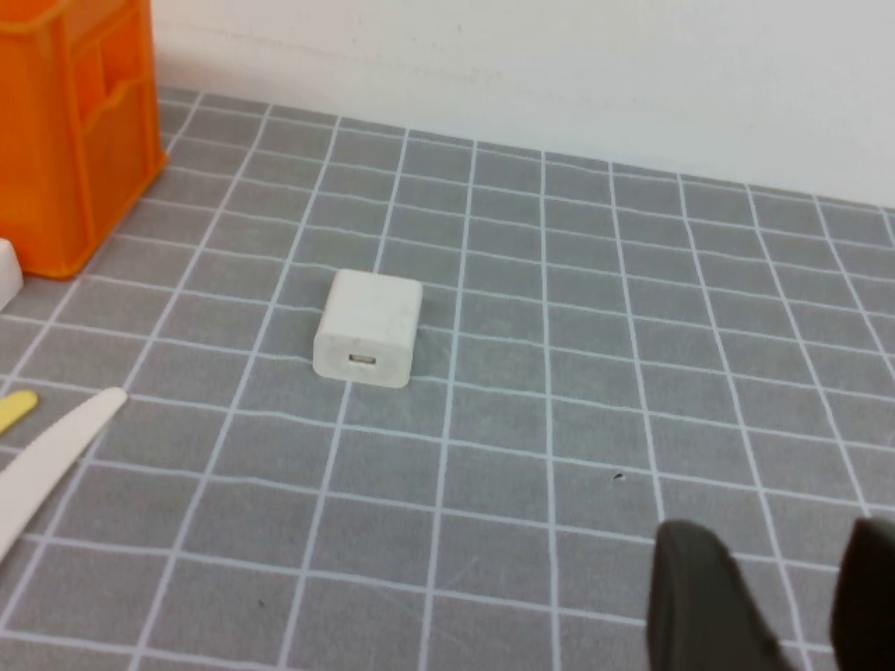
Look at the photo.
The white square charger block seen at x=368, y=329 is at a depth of 390 mm.
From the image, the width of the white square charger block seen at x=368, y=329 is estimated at 45 mm.
